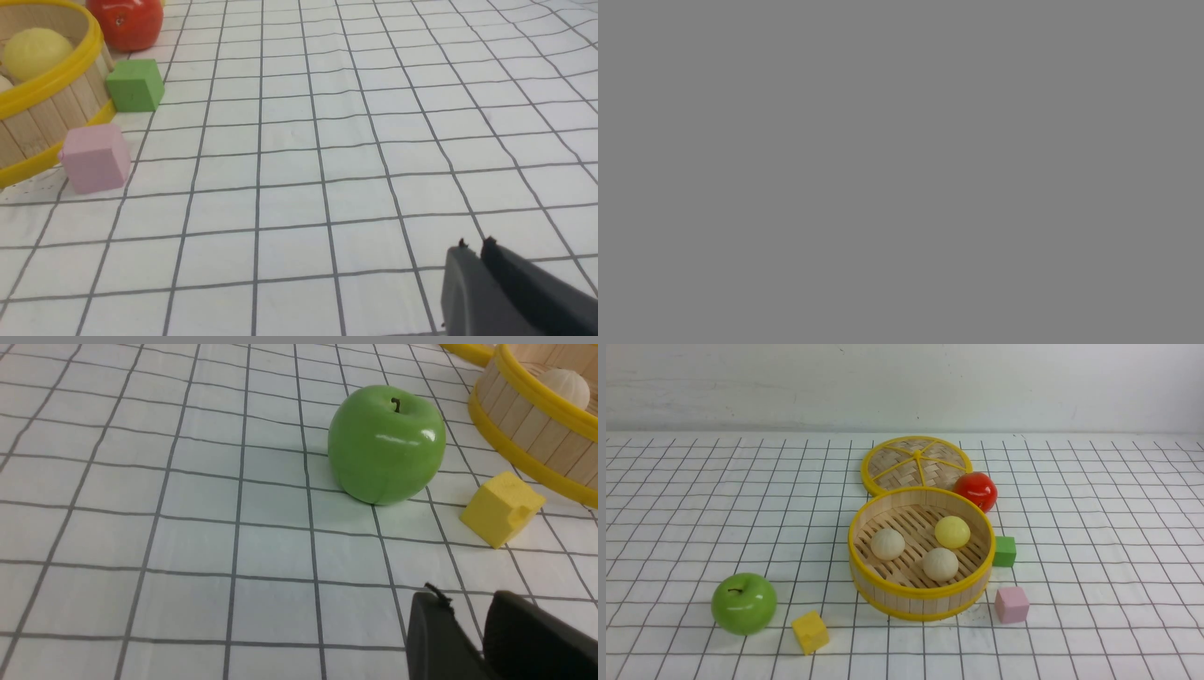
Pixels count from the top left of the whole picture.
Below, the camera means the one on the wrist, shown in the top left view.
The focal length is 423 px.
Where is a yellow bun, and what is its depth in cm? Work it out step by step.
Position in the image: (35, 50)
Opposite edges: (6, 68), (60, 34)
Apparent size = √((60 − 6)² + (68 − 34)²) = 64 px
True size ≈ 5.4 cm
Distance = focal length × true size / apparent size = 423 × 5.4 / 64 = 35.7 cm
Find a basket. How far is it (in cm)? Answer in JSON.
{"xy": [41, 113], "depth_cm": 31.4}
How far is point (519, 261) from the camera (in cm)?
9.8
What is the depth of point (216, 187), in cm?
31.2
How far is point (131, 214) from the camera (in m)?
0.296
